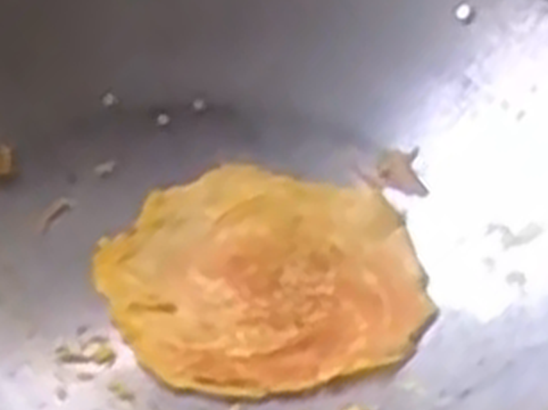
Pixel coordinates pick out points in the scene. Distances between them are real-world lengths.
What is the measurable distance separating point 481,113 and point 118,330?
0.235m

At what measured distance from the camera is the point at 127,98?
77.0cm

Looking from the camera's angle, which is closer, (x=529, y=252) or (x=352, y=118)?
(x=529, y=252)

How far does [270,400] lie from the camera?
0.618 m

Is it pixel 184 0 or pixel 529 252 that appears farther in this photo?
pixel 184 0

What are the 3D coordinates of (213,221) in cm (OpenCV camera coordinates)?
(-3.3, 0.9, 71.8)

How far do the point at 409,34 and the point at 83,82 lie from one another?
0.189m

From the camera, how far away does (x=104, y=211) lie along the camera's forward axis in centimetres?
72.4

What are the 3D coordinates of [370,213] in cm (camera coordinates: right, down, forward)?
(5.2, 0.5, 72.2)

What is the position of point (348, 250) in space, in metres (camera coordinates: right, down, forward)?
(0.040, 0.024, 0.706)

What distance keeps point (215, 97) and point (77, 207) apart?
0.384ft

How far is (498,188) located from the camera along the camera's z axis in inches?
27.66

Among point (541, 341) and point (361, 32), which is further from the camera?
point (361, 32)

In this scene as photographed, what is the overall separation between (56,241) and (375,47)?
21.6 cm

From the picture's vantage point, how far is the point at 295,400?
24.31 inches

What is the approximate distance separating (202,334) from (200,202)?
108 millimetres

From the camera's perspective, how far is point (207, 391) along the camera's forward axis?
0.619m

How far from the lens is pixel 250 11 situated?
31.38 inches

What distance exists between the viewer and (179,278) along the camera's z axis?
2.226 feet

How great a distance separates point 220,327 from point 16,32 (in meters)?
0.229

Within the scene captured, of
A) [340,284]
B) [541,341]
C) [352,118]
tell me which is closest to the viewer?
[541,341]

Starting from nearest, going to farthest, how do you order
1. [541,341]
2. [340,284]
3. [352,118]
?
[541,341] → [340,284] → [352,118]

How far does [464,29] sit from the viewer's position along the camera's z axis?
74.5 cm
